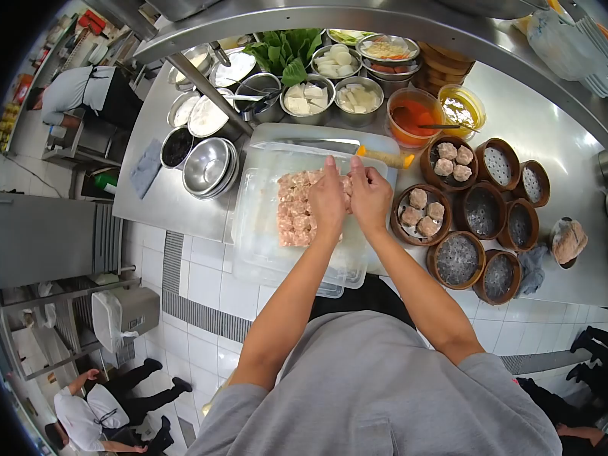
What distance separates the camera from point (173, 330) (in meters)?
1.521

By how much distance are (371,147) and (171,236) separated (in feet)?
5.295

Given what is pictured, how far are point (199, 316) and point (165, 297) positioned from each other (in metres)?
0.349

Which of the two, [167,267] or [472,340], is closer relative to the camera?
[472,340]

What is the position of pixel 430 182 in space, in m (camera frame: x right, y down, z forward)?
(0.302, -0.116, 0.499)

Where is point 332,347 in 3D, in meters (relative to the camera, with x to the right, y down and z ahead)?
(0.041, 0.184, 0.325)

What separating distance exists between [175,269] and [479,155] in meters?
1.896

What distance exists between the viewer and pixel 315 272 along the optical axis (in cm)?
37.9

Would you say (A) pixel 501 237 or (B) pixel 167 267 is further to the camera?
(B) pixel 167 267

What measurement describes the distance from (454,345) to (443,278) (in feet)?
0.801

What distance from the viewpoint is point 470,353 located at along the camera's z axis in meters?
0.232

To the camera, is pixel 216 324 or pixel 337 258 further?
pixel 216 324

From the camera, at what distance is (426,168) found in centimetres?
50.1

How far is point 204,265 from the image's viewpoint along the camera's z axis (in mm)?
1522

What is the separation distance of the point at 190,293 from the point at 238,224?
1280 millimetres

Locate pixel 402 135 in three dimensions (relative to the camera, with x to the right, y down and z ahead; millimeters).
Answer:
(252, -251, 548)

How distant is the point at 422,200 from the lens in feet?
1.562

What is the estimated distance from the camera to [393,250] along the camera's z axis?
1.221ft

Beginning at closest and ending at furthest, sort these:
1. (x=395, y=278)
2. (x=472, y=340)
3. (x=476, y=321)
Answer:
(x=472, y=340) → (x=395, y=278) → (x=476, y=321)

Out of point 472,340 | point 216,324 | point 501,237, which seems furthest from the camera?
point 216,324

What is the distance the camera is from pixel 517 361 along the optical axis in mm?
1052

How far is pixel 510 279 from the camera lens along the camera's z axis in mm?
447

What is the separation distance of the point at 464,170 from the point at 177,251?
5.909ft
